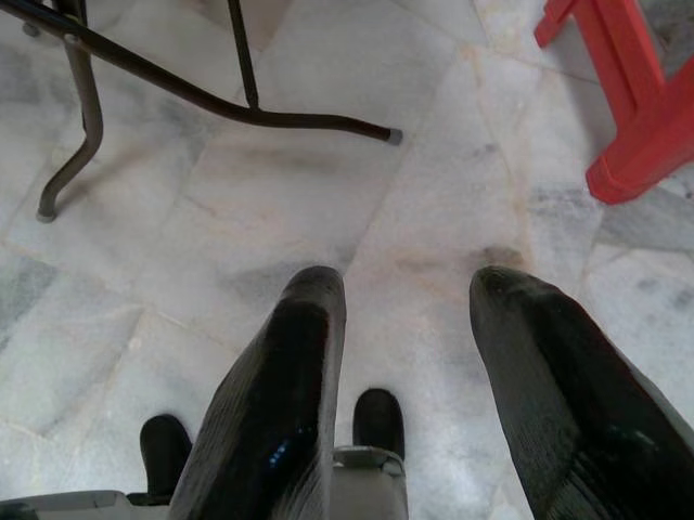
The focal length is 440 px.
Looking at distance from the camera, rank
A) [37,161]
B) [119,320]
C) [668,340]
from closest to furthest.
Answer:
[668,340], [119,320], [37,161]

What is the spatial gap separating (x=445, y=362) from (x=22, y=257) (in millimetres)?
740

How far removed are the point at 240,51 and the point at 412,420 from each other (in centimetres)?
59.8

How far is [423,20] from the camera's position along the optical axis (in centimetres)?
79.3

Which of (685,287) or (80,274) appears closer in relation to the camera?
(685,287)

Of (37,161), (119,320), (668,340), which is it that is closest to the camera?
(668,340)

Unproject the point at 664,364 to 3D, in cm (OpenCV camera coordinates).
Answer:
(45.2, 15.5, 62.3)

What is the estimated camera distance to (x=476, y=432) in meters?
0.617

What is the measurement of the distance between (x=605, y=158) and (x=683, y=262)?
195 mm

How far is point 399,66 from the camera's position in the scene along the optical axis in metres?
0.773

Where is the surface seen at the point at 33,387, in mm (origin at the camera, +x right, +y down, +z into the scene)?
(-508, 211, 702)

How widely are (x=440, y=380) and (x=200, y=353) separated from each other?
1.211ft

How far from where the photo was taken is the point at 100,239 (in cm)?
74.9

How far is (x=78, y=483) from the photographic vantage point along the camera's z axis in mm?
657

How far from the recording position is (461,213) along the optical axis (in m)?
0.693

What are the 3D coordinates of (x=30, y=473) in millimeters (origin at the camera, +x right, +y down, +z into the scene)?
(-486, 334, 670)

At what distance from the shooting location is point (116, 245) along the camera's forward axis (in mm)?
743

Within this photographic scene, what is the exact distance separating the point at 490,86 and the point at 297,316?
30.65 inches

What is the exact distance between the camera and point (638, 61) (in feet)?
1.789

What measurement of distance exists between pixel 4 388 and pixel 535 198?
35.68 inches

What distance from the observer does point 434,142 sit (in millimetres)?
727

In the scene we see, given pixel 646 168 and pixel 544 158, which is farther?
pixel 544 158

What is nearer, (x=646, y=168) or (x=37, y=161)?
(x=646, y=168)
